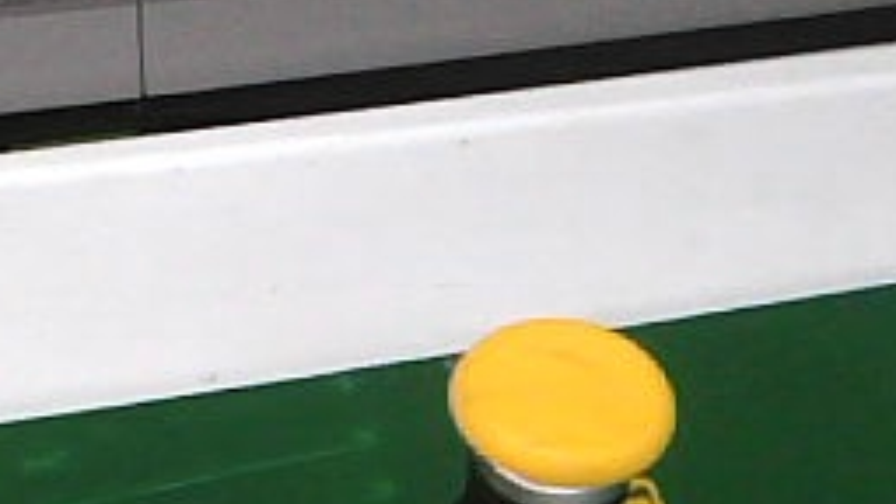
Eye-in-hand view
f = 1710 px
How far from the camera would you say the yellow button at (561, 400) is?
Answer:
29.5 cm
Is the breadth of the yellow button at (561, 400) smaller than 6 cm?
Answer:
yes
